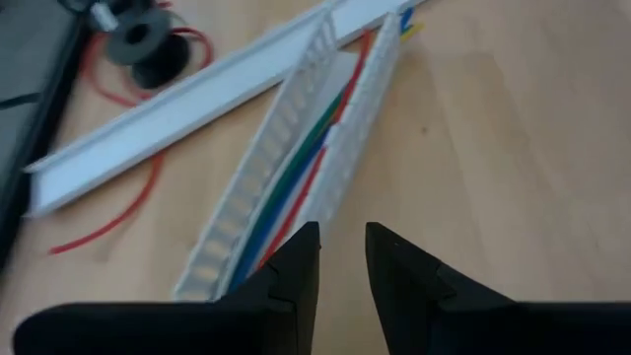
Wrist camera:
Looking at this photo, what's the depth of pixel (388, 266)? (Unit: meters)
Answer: 0.082
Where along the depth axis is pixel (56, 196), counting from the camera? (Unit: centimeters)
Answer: 25.4
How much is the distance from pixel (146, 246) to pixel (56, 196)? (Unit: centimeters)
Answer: 9.9
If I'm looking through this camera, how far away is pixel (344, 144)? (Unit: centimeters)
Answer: 19.8
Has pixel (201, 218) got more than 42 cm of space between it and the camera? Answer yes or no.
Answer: no
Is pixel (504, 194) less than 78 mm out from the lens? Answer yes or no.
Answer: no
